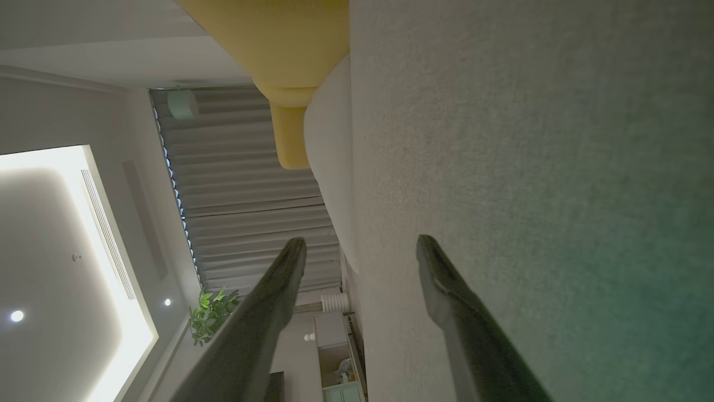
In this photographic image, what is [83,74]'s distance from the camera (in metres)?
2.05

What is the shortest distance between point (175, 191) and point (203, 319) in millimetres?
1650

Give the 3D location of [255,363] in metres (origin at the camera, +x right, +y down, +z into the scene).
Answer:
(-0.024, 0.032, 0.063)

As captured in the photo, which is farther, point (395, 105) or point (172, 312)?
point (172, 312)

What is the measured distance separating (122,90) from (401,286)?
4062 millimetres

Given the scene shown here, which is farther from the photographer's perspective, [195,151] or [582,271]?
[195,151]

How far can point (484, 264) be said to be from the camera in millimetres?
123

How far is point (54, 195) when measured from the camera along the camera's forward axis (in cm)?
215.4

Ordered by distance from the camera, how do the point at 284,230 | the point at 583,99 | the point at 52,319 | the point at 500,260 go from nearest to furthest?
the point at 583,99
the point at 500,260
the point at 52,319
the point at 284,230

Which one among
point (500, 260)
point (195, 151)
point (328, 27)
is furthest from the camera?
point (195, 151)

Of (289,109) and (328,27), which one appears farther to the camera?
(289,109)

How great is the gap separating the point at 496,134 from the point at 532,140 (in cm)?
1.7

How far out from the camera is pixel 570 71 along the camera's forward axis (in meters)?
0.08

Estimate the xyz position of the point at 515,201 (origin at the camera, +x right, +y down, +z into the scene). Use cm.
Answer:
(6.0, -0.8, 10.3)

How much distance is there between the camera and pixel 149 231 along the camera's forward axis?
10.969ft

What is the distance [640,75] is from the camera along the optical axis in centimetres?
6.2

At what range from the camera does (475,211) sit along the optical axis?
125 millimetres

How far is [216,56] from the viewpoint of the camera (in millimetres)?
1918

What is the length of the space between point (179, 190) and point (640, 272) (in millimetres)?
4183

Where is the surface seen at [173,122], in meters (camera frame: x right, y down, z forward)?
(-2.207, -1.213, 3.248)

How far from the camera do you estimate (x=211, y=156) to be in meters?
3.43

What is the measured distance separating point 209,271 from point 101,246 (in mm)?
1380

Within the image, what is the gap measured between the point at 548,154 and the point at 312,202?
12.569 feet
